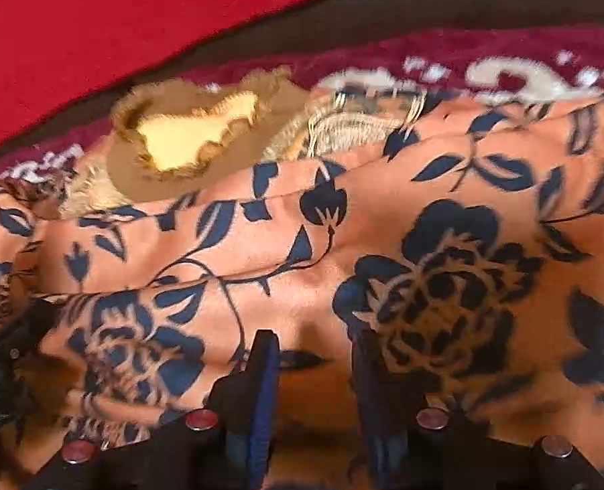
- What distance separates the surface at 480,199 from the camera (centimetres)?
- About 14.8 cm
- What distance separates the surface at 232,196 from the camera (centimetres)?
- About 20.0 cm
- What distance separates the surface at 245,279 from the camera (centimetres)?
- About 16.6 cm
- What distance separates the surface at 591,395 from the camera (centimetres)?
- About 10.7 cm
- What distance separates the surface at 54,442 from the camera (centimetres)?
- About 16.7 cm
